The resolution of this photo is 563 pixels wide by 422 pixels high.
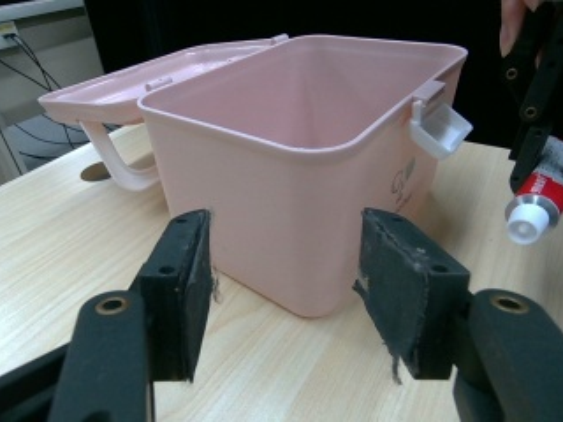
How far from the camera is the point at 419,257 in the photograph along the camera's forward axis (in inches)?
3.09

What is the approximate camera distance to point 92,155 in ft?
1.51

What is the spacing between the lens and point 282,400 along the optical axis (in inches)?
8.29

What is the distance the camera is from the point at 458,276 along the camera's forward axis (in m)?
0.07

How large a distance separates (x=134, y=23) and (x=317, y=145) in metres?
1.16

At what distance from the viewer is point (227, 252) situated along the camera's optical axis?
0.27m

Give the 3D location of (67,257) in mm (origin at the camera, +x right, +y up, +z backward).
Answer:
(-180, -39, -308)

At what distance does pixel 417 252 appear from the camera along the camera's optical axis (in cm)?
8.1

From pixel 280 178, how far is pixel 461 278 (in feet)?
0.42

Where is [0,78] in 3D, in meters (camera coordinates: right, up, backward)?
(-0.992, 0.471, -1.274)

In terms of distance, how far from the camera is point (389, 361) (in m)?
0.23

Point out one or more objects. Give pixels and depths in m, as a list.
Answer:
- box [305,176]: 0.185 m
- tube [537,192]: 0.191 m

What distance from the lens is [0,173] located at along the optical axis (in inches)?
57.58

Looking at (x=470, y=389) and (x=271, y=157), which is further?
(x=271, y=157)

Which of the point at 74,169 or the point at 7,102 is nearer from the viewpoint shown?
the point at 74,169

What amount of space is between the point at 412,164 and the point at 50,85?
1.53 metres

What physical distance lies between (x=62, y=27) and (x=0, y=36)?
0.703 feet

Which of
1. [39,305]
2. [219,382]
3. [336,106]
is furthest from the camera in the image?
[336,106]
